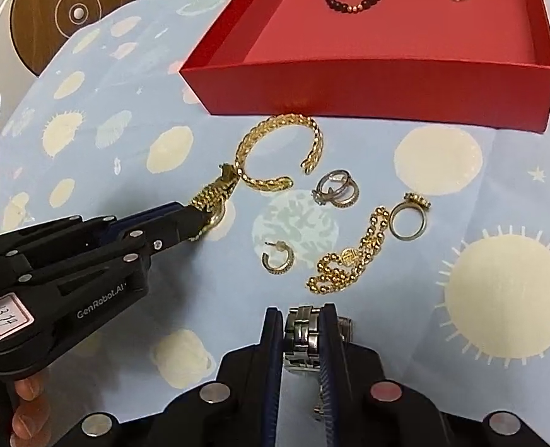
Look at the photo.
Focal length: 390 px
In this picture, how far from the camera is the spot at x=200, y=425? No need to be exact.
7 centimeters.
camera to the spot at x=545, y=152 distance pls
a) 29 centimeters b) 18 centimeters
b) 18 centimeters
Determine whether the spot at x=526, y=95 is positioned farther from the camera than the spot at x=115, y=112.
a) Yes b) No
b) No
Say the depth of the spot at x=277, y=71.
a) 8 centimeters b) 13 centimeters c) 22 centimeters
c) 22 centimeters
